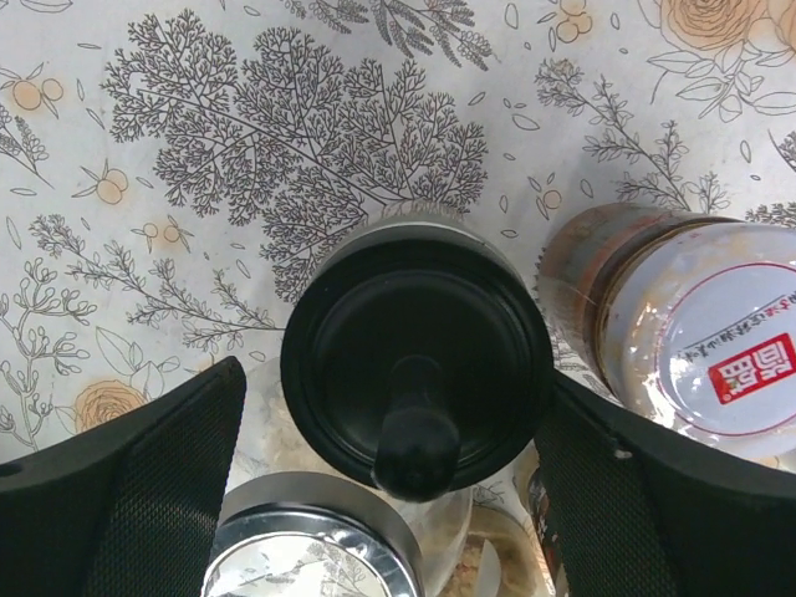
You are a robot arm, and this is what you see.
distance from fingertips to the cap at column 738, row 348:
8.8 centimetres
